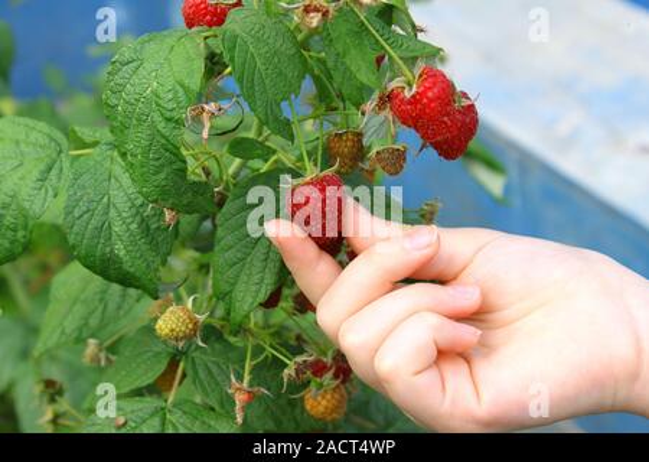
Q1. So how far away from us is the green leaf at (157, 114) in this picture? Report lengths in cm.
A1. 61 centimeters.

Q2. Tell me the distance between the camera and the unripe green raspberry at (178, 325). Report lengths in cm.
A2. 67 centimeters.

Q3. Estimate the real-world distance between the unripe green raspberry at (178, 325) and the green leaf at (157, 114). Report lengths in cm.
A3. 10 centimeters.

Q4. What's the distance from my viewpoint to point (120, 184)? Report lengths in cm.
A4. 65 centimeters.

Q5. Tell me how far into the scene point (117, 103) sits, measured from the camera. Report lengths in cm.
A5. 61 centimeters.

